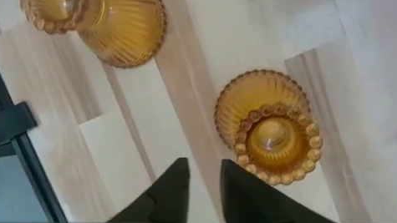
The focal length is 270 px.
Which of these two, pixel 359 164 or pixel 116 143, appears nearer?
pixel 359 164

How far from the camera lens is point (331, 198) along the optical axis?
0.216m

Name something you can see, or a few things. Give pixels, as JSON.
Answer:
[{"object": "amber holder", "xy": [270, 128]}]

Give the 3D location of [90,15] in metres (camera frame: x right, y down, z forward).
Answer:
(-0.058, -0.051, 0.143)

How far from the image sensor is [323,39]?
0.200 m

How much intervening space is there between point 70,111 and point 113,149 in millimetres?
52

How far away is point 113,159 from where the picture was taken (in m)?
0.236

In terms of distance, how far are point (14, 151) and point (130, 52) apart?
160mm

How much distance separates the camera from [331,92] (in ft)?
0.671

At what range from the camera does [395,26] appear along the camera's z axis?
7.60 inches

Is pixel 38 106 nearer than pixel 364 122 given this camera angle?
No

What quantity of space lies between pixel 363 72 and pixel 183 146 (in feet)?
0.469

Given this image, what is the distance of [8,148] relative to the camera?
246 millimetres

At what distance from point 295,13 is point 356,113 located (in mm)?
84

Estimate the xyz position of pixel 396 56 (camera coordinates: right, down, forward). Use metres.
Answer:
(0.134, -0.037, 0.196)

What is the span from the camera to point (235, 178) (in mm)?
84

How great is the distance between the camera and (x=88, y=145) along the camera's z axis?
0.779ft

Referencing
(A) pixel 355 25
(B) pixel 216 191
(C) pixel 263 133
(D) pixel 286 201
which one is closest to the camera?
(D) pixel 286 201
